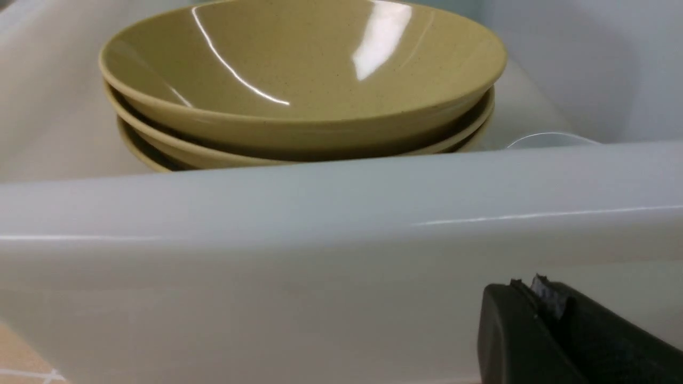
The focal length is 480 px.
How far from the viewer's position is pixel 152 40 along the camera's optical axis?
0.305m

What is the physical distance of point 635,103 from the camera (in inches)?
13.54

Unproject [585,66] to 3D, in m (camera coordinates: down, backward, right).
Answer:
(-0.108, -0.400, 0.200)

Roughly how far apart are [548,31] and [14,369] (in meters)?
0.480

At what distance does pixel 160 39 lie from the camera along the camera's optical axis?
31.1cm

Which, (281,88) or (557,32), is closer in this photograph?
(281,88)

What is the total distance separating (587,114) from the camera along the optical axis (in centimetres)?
40.2

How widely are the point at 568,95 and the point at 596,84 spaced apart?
0.130 feet

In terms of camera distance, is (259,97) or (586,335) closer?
(586,335)

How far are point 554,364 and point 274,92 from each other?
0.309 metres

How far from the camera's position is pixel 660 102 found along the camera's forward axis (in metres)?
0.319

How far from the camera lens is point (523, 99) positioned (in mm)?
459

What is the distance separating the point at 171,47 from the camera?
1.040 ft

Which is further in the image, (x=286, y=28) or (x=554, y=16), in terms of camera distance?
(x=554, y=16)

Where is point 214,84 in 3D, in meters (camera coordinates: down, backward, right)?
(-0.080, -0.338, -0.090)

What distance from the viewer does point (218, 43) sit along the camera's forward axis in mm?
346

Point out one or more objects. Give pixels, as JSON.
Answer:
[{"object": "large white box", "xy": [319, 255]}]
